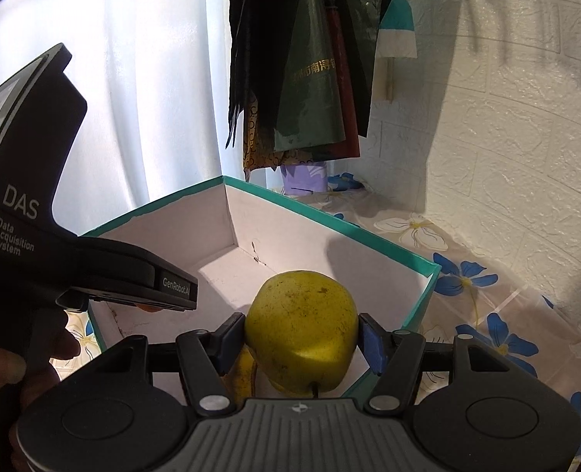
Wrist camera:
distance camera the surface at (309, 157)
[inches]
Estimated at 14.1 inches.
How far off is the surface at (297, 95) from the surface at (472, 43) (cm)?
Roughly 25.5 centimeters in a straight line.
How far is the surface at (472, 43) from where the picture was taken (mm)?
It's 258 millimeters away.
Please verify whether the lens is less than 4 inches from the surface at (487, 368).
yes
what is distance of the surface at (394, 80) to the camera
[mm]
406 millimeters, roughly.
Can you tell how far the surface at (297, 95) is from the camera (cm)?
The camera is 28.5 centimeters from the surface at (297, 95).
